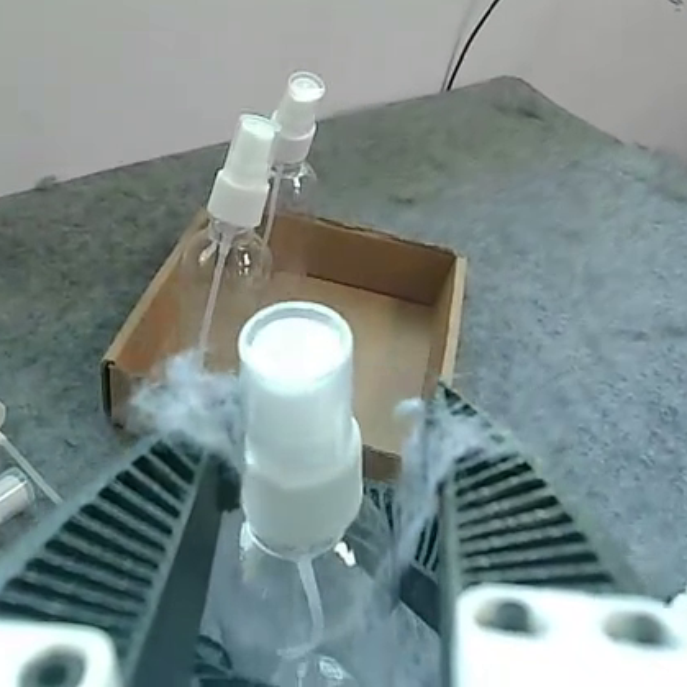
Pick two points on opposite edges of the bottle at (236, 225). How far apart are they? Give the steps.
True size ≈ 10.9 cm
Edges: (201, 350), (267, 119)
Size in pixels = √((267 − 201)² + (350 − 119)²) = 240 px
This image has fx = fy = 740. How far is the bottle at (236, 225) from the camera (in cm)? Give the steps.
Distance = focal length × true size ÷ size in pixels = 740 × 10.9 ÷ 240 = 33.6 cm
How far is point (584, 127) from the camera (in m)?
0.67
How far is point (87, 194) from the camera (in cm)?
50.7
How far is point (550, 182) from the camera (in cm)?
58.2
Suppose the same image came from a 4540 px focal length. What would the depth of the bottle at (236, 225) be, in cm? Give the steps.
Distance = focal length × true size ÷ size in pixels = 4540 × 10.9 ÷ 240 = 206.2 cm
